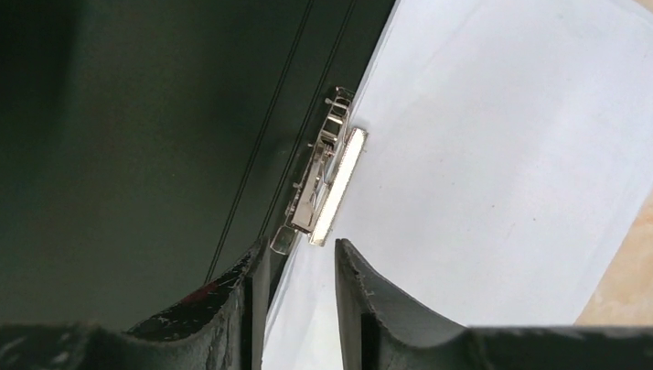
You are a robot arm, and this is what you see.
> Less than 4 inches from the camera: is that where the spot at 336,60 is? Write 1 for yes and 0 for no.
0
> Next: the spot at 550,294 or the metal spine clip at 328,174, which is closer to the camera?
metal spine clip at 328,174
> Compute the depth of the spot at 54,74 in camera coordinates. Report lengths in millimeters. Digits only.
183
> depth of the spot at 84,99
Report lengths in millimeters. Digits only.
189
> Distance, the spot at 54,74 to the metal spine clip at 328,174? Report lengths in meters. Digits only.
0.145
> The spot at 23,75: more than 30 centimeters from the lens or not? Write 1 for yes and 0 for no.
0
